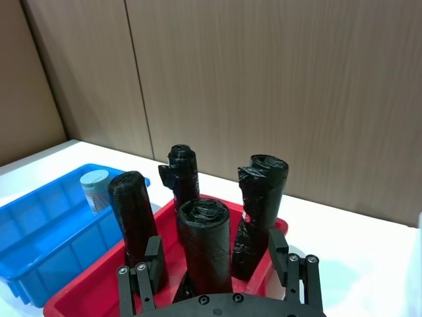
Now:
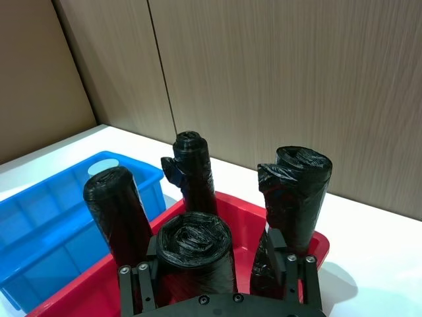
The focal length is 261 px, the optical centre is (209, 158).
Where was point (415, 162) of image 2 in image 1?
[344, 167]
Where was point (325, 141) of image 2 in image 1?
[281, 153]
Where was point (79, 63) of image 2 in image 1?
[52, 80]
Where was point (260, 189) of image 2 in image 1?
[239, 186]
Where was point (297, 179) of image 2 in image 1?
[266, 176]
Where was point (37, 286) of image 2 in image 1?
[47, 280]
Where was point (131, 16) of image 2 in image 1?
[113, 44]
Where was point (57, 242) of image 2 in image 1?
[64, 240]
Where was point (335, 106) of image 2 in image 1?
[288, 126]
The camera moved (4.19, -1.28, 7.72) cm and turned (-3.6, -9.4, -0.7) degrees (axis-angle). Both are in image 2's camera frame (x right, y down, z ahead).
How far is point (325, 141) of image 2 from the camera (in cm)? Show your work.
Same point in image 1: (281, 153)
Lens distortion: small
Corrected for the turn = (281, 153) rotated by (3.6, 9.4, 0.7) degrees = (330, 137)
Disparity in x = 330 - 325 = 5 px, too small to triangulate
Depth ≈ 38.5 cm
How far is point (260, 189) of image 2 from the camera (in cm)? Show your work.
Same point in image 1: (239, 186)
Lens distortion: small
Corrected for the turn = (239, 186) rotated by (3.6, 9.4, 0.7) degrees = (283, 171)
Disparity in x = 283 - 260 = 23 px
Pixels from centre = 283 - 209 = 74 px
Depth = (focal length · move right - pixels from centre · move ahead) / disparity = (261 · 4.19 - 74 · 7.72) / 23 = (1093.59 - 571.28) / 23 = 522.31 / 23 = 22.7 cm
